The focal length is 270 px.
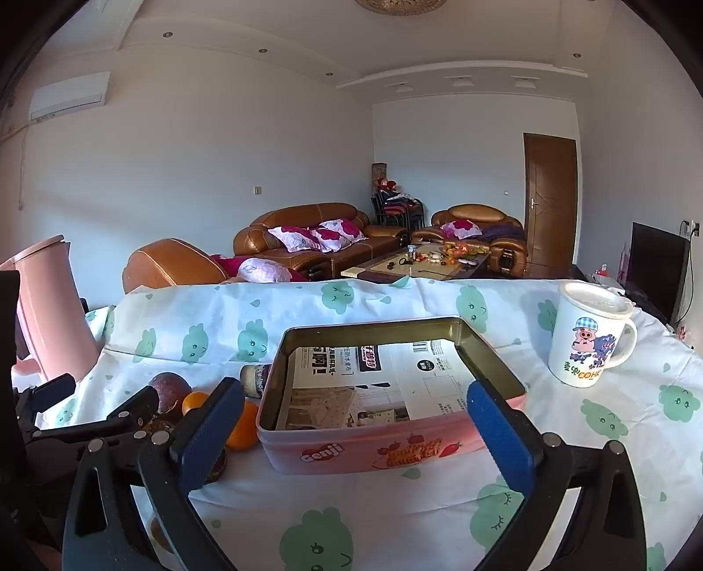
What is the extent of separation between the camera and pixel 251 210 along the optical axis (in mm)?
2644

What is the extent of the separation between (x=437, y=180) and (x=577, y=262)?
2652mm

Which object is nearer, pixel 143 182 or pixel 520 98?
pixel 143 182

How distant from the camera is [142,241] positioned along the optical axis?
1730 mm

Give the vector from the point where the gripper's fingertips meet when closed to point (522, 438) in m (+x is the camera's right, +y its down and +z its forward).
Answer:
(0.049, 0.004, -0.068)

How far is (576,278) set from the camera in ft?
9.372

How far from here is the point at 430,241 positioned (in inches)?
133.29

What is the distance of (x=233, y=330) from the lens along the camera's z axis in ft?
1.092

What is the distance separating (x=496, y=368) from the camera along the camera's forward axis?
0.217m

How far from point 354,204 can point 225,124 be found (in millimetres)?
2386

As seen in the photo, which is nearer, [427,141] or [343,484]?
[343,484]

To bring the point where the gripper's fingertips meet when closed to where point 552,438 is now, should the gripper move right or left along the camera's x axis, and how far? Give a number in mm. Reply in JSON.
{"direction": "right", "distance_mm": 59}

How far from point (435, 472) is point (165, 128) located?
282.4 centimetres

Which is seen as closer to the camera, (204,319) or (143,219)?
(204,319)

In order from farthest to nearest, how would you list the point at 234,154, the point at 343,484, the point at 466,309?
the point at 234,154
the point at 466,309
the point at 343,484

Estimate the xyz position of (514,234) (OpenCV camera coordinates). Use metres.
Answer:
(2.085, -0.885, 2.993)

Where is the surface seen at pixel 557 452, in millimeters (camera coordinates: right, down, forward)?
(59, 43, 52)

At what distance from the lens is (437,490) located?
14.7cm

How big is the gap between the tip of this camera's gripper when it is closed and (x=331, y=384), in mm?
145

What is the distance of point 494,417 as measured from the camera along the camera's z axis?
7.9 cm

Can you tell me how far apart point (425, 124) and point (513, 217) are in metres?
2.098

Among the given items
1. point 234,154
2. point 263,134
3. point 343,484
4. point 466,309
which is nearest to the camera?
point 343,484

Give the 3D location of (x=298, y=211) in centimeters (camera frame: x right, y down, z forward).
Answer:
(-64.0, -104.4, 292.3)

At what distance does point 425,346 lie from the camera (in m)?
0.309

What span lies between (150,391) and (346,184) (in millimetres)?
4147

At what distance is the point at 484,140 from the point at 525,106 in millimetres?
1002

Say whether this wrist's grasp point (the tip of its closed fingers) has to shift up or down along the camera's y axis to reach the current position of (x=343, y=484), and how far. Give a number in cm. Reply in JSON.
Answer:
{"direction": "down", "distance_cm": 9.2}
